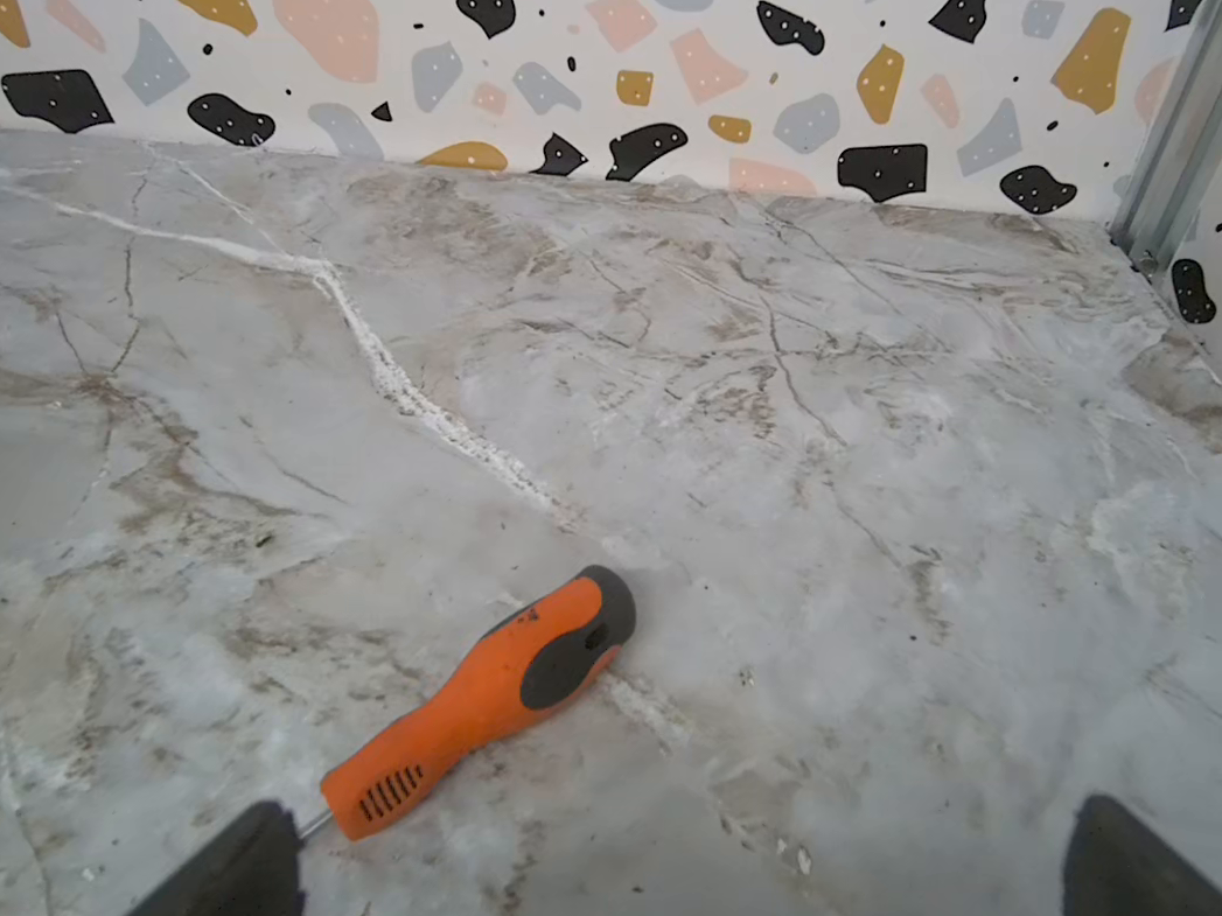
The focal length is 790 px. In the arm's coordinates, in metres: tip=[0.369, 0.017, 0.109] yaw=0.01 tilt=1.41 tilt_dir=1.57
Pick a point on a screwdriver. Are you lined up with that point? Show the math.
Screwdriver: at (550, 648)
Going straight down, the gripper lands: below the picture
Error right in the picture ≈ -0.030 m
Error up in the picture ≈ 0.078 m
Picture right, in the arm's axes = (cos(yaw), sin(yaw)) = (cos(0.01), sin(0.01)) = (1.000, 0.010)
Picture up, in the arm's axes = (-sin(yaw), cos(yaw)) = (-0.010, 1.000)
Move = error right · picture right + error up · picture up = -0.030 · (1.000, 0.010) + 0.078 · (-0.010, 1.000) = (-0.031, 0.078) m
Target = tip + move = (0.369, 0.017) + (-0.031, 0.078) = (0.338, 0.095) m
Length of the move = √((-0.031)² + 0.078²) = 0.084 m
Lined up (within 0.02 m)? 0.084 ≥ 0.02, so no
